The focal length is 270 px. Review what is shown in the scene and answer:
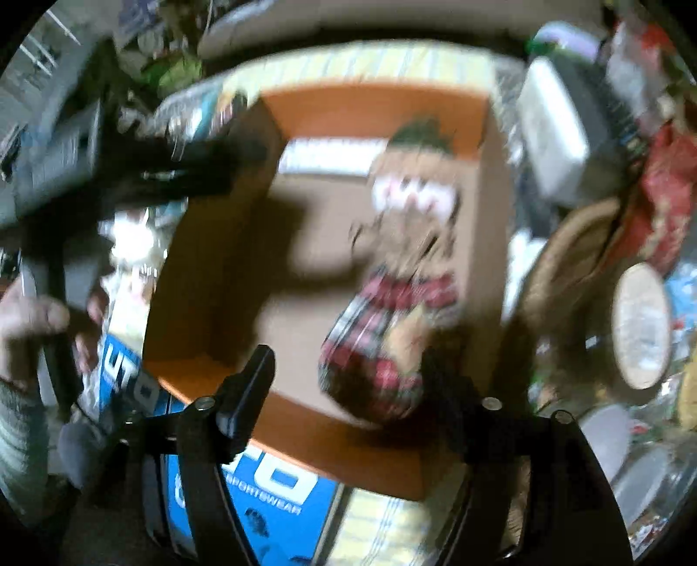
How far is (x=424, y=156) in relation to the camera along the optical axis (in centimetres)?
25.6

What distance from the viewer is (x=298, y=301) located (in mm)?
287

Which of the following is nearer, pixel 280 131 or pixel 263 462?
pixel 263 462

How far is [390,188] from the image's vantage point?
0.837 feet

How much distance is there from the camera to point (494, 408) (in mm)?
72

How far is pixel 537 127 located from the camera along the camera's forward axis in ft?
0.616

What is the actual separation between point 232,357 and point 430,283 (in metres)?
0.230

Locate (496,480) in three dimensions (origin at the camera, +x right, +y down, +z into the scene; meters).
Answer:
(0.036, 0.049, 0.044)

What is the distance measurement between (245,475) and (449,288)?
0.275 m

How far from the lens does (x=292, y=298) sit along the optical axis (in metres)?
0.289

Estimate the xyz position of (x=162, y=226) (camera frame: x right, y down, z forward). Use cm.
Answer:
(-24.1, -7.1, 28.7)

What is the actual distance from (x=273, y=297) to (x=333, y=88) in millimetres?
249

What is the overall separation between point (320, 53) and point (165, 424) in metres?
0.664

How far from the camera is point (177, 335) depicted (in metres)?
0.235

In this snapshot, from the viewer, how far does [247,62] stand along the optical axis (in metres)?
0.805

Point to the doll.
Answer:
(391, 314)

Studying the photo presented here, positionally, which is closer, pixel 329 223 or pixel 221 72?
pixel 329 223

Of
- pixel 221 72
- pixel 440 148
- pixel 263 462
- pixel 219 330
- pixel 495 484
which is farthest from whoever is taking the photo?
pixel 221 72
